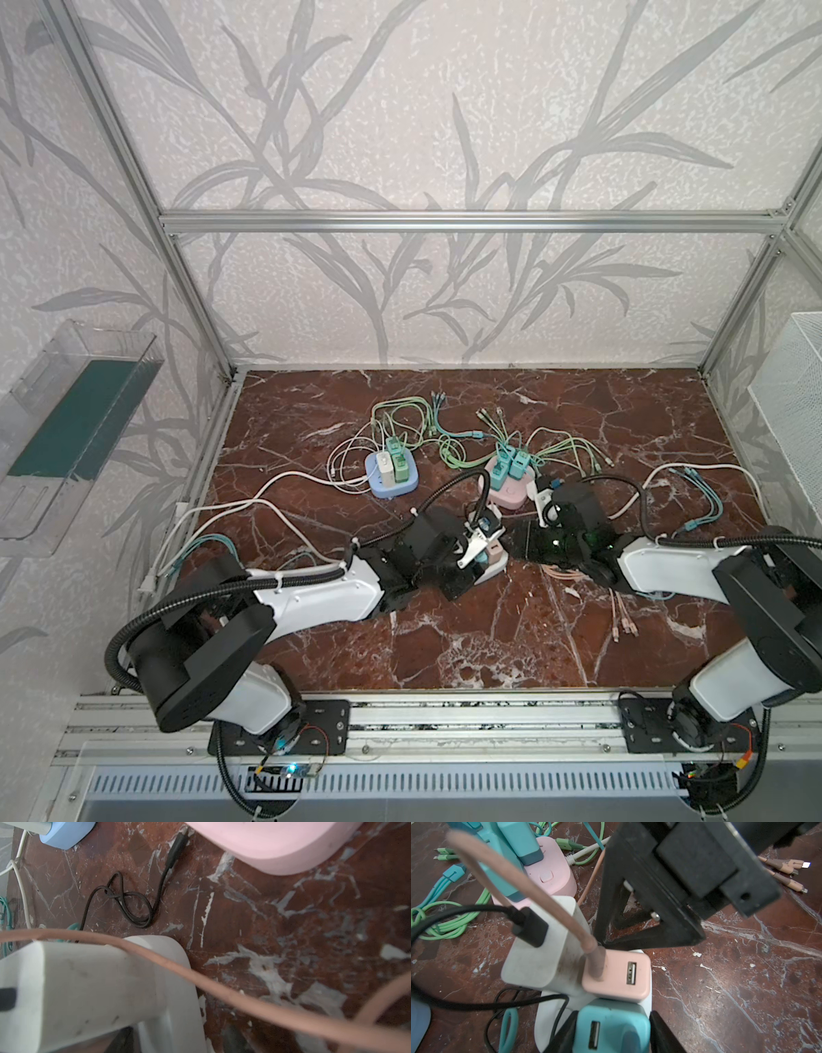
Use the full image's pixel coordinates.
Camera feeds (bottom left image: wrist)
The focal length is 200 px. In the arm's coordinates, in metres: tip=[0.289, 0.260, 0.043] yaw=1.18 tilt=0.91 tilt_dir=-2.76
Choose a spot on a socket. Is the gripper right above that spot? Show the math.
Socket: pixel (169, 986)
Spot straight below the gripper: (211, 1015)
Error right in the picture ≈ -0.010 m
Error up in the picture ≈ 0.017 m
Picture right, in the arm's axes = (cos(yaw), sin(yaw)) = (cos(1.18), sin(1.18)) = (0.381, 0.925)
Picture up, in the arm's axes = (-sin(yaw), cos(yaw)) = (-0.925, 0.381)
Move = error right · picture right + error up · picture up = -0.010 · (0.381, 0.925) + 0.017 · (-0.925, 0.381) = (-0.020, -0.003) m
Goal = tip + move = (0.289, 0.260) + (-0.020, -0.003) = (0.269, 0.257) m
Length of the move = √((-0.020)² + (-0.003)²) = 0.02022 m
Lined up (within 0.02 m)? 0.02022 ≥ 0.02, so no
